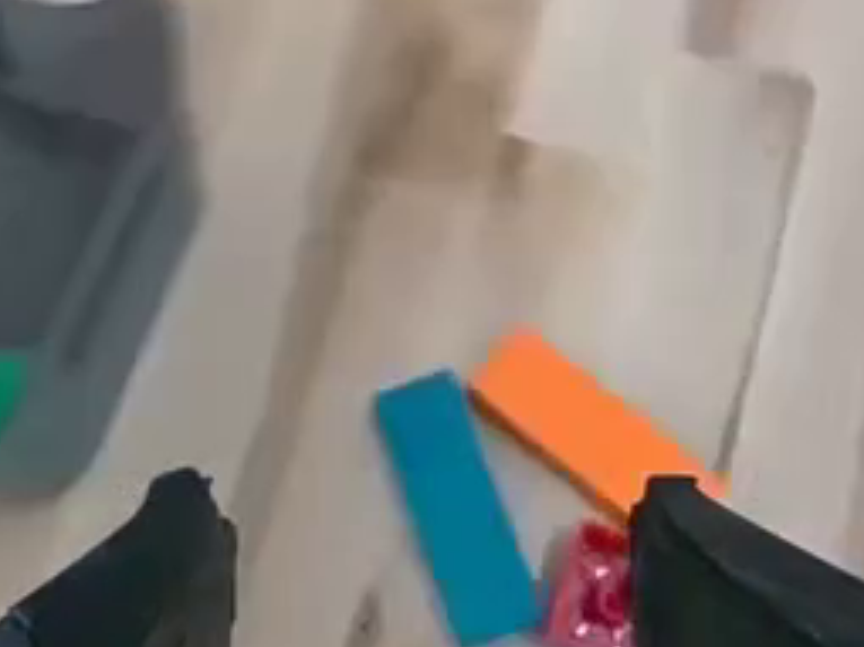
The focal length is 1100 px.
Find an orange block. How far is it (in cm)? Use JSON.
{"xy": [533, 387], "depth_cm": 30.4}
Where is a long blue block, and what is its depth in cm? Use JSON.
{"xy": [428, 425], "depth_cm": 30.4}
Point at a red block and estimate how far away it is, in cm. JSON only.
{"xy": [591, 587], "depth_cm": 29.1}
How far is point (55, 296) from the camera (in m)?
0.338
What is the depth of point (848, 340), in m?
0.315
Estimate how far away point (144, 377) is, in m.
0.328
